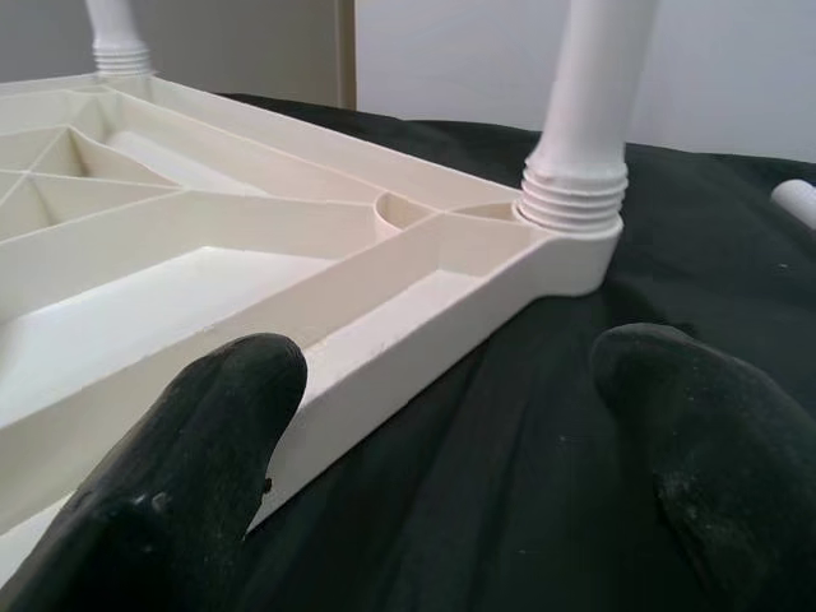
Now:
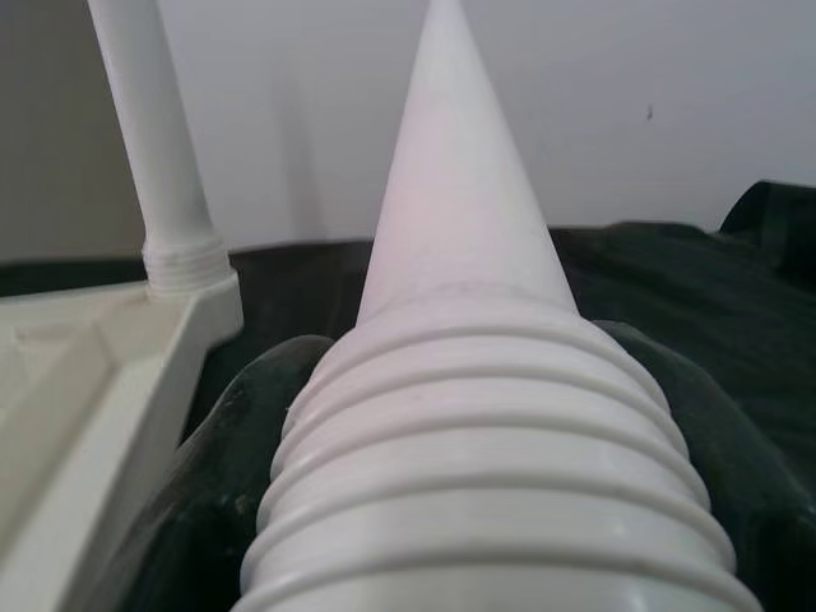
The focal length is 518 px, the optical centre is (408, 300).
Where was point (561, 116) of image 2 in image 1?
out of view
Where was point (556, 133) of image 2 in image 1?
out of view
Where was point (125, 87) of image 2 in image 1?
out of view
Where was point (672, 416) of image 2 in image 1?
on the gripper
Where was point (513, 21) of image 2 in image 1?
out of view
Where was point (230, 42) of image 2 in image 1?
out of view
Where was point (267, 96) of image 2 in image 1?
out of view
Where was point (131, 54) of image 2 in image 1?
out of view
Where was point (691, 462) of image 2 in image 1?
on the gripper
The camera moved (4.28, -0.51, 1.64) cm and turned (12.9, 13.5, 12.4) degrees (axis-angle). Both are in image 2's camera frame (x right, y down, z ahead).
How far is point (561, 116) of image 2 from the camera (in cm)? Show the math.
Same point in image 1: out of view, so can't triangulate
Estimated depth ≈ 45.5 cm
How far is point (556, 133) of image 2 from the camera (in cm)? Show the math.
Same point in image 1: out of view, so can't triangulate
Estimated depth ≈ 45.9 cm
